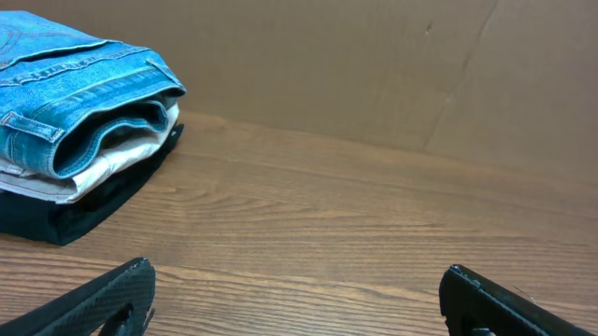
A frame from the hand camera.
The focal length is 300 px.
does the gripper need to shift right to line up with the black garment at 35,219
No
The black garment at 35,219 — depth? A rough figure will do.
The camera is 26 centimetres from the black garment at 35,219.
